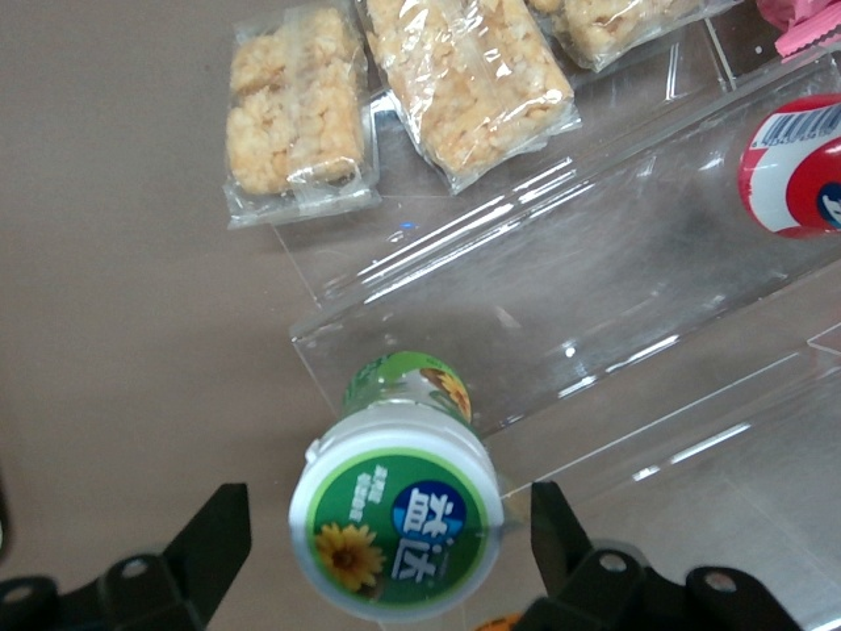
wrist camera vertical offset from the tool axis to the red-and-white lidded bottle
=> Up by 101 mm.
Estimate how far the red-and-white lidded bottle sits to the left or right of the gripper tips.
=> Right by 129 mm.
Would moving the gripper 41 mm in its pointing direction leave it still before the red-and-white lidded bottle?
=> No.
